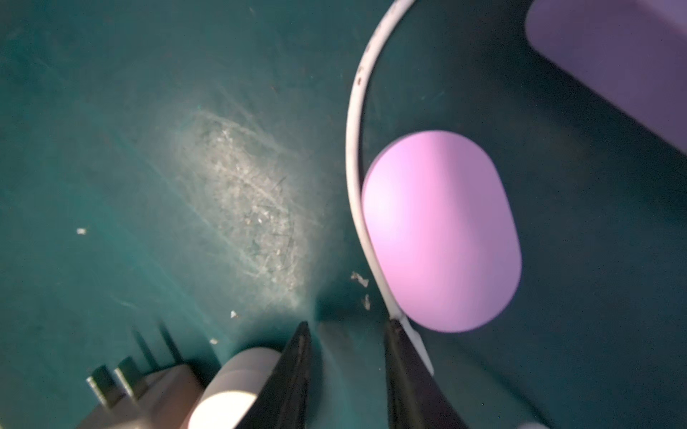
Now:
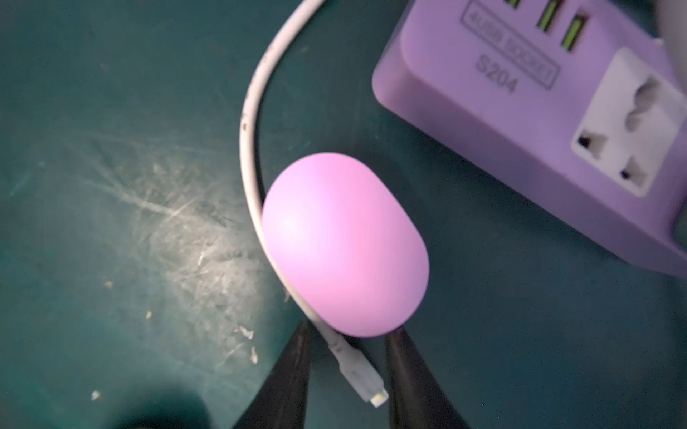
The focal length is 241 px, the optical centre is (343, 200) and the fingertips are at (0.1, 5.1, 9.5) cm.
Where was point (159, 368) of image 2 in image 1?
[284, 300]
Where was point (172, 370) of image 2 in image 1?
[294, 304]
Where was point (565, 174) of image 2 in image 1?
out of view
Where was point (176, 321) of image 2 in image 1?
[301, 261]
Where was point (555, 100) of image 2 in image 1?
out of view
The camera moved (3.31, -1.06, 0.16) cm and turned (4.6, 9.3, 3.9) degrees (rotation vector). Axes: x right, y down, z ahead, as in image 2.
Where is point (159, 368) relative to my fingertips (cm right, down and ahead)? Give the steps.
In image 1: (284, 300)
Lens distortion: small
Corrected for the turn = (284, 300) rotated by (-4.6, -9.3, -3.9) degrees = (246, 335)
Disparity in x = 246 − 159 = 87 px
Pixels from centre = 246 − 343 = -97 px
Depth = (focal length × move right − pixels from centre × move ahead) ÷ disparity = (241 × 3.31 − (-97) × 0.16) ÷ 87 = (797.71 − (-15.52)) ÷ 87 = 813.23 ÷ 87 = 9.3 cm
Right of the camera ≈ -7.2 cm
Down from the camera ≈ 6.1 cm
Offset = (right, down, depth) − fingertips = (-7.2, 6.1, 9.3) − (0.1, 5.1, 9.5) = (-7.3, 1.0, -0.2) cm
Would closing now pinch that exact spot? no
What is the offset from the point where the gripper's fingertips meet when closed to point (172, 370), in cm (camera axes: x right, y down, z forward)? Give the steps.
In image 1: (294, 304)
Lens distortion: small
Corrected for the turn = (294, 304) rotated by (-4.6, -9.3, -3.9) degrees = (257, 338)
Disparity in x = 257 − 172 = 85 px
Pixels from centre = 257 − 343 = -86 px
Depth = (focal length × move right − pixels from centre × move ahead) ÷ disparity = (241 × 3.31 − (-86) × 0.16) ÷ 85 = (797.71 − (-13.76)) ÷ 85 = 811.47 ÷ 85 = 9.5 cm
Right of the camera ≈ -6.8 cm
Down from the camera ≈ 6.3 cm
Offset = (right, down, depth) − fingertips = (-6.8, 6.3, 9.5) − (0.1, 5.1, 9.5) = (-6.9, 1.2, 0.0) cm
Would closing now pinch that exact spot? no
